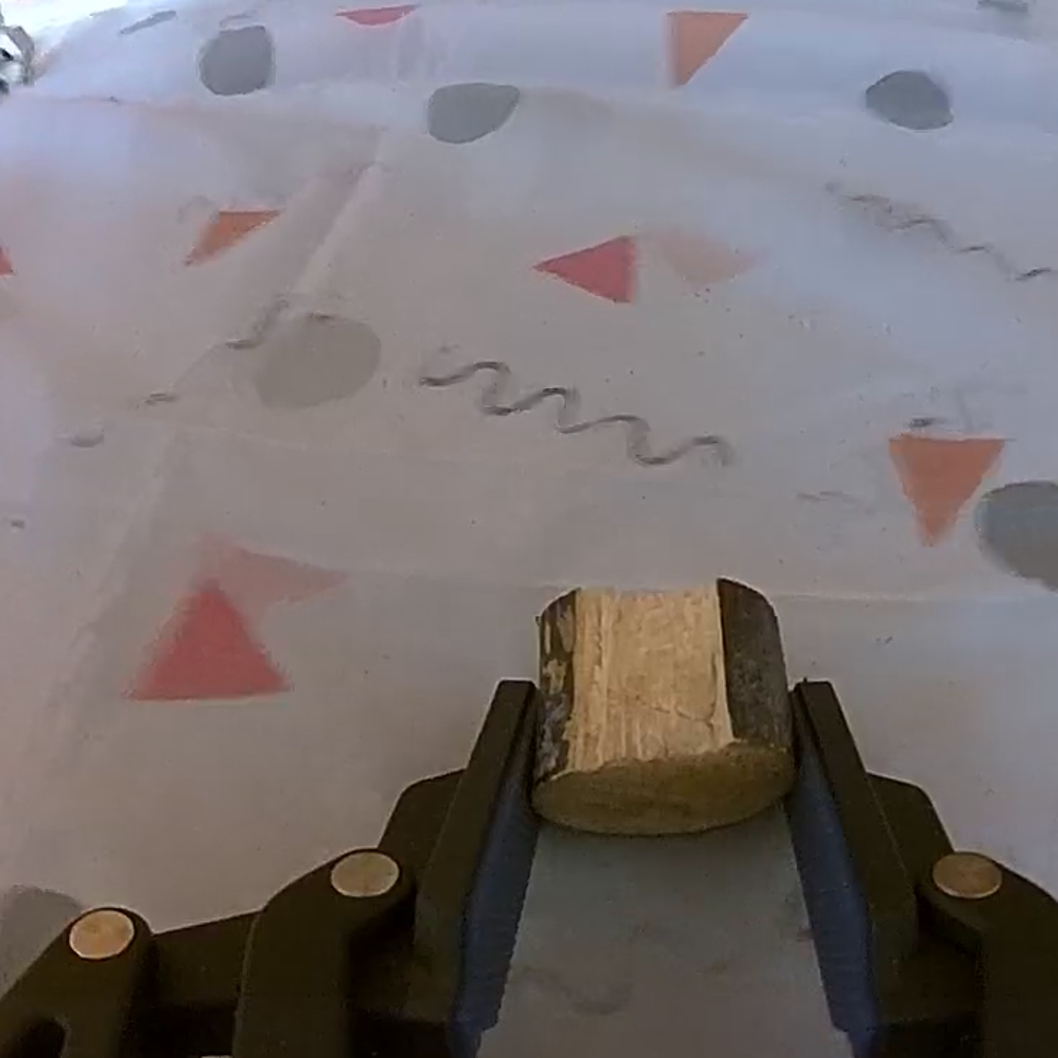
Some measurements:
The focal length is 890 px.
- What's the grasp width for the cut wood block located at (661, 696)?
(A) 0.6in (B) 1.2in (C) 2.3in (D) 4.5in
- (B)
